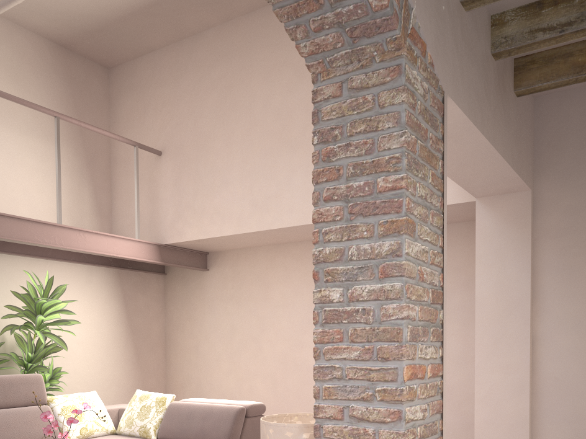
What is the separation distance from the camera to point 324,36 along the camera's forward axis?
7.50 feet

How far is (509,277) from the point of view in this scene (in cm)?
399

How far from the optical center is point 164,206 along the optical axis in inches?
244

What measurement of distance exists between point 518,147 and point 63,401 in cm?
392

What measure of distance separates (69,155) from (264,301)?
99.6 inches

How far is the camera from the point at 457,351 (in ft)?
15.9

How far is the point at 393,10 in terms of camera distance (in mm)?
2152

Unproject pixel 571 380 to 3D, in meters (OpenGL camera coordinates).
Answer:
(1.92, -1.08, -3.69)

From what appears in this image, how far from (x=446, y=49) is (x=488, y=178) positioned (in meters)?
1.39

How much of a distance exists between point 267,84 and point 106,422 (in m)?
3.38

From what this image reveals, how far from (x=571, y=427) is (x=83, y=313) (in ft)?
15.7

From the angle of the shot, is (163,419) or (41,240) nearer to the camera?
(163,419)

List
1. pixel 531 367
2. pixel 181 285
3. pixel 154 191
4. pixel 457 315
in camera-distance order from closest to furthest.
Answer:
pixel 531 367 < pixel 457 315 < pixel 154 191 < pixel 181 285

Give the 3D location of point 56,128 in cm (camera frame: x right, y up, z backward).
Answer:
(-205, 75, -532)

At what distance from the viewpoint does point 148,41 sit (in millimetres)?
6403

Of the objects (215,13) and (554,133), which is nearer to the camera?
(554,133)

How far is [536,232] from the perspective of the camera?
4.04 m

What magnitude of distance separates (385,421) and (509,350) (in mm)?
2264

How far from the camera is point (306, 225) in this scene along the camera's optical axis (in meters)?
5.18

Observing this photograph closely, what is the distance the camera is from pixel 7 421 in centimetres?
404

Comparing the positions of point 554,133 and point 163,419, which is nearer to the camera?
point 554,133

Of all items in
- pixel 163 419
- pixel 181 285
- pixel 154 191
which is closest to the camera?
pixel 163 419

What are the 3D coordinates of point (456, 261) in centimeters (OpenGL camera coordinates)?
(144, -37, -501)
